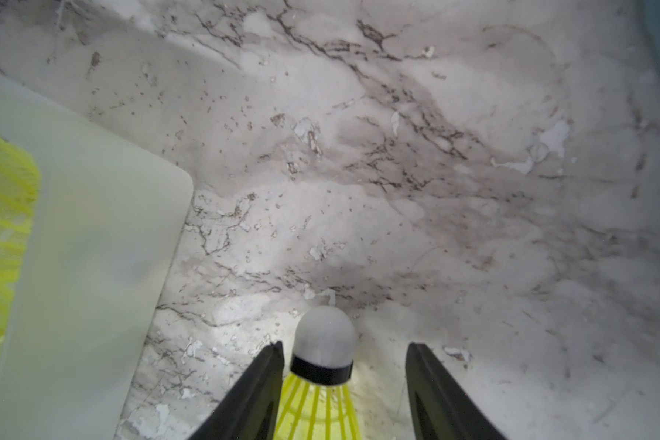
Q: In tool terms, how much left/right and up/down until the tool tip points at the lone shuttlecock @ column 322, row 345 (millimeters)?
A: 6 to the left, then 6 up
